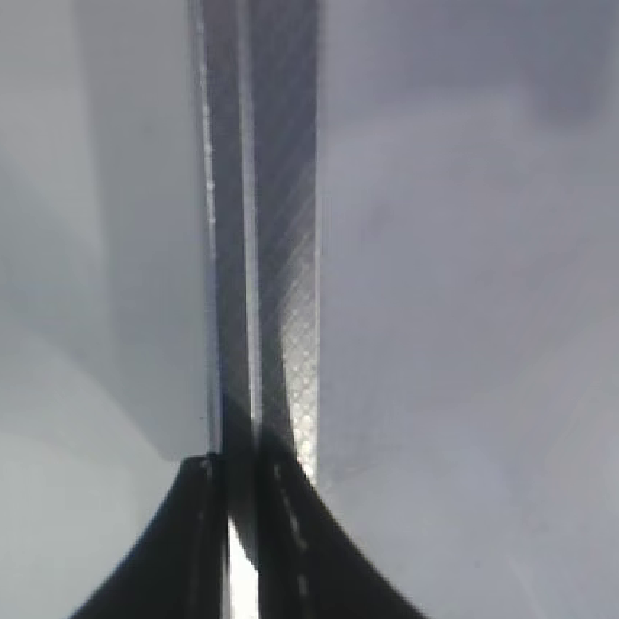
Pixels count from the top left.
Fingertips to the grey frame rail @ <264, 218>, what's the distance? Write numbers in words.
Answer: Five centimetres.
